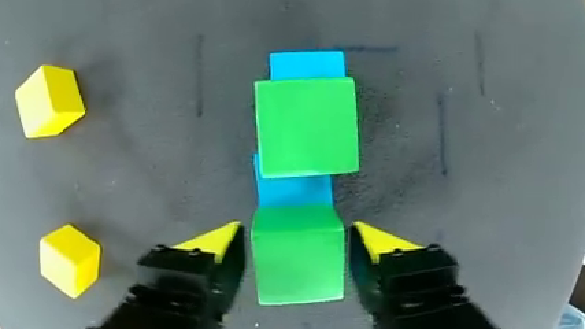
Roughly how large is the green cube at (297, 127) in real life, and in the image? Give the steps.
Physical span ≈ 3.0 cm
Edges: (256, 130), (356, 124)
Span in pixels = √((356 - 256)² + (130 - 124)²) = 100 px
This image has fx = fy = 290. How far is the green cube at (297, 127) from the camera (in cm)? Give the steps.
Depth = focal length × physical span / span in pixels = 290 × 3.0 / 100 = 8.7 cm
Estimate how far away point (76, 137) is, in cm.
13.2
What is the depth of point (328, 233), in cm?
8.7
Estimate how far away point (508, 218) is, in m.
0.155
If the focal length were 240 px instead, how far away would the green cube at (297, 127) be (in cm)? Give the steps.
Depth = focal length × physical span / span in pixels = 240 × 3.0 / 100 = 7.2 cm
